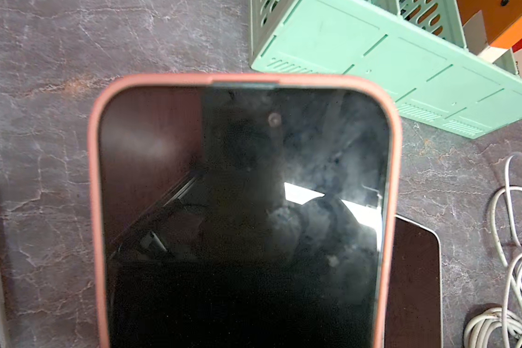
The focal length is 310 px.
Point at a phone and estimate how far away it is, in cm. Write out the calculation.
Location: (247, 169)
Edge pixels: (96, 282), (388, 282)
Apparent span = 388 - 96 = 292 px
Real span: about 7.5 cm
Depth = focal length * real span / apparent span = 310 * 7.5 / 292 = 8.0 cm
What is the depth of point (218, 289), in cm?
8.0
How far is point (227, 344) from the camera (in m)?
0.08
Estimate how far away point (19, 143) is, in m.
0.19
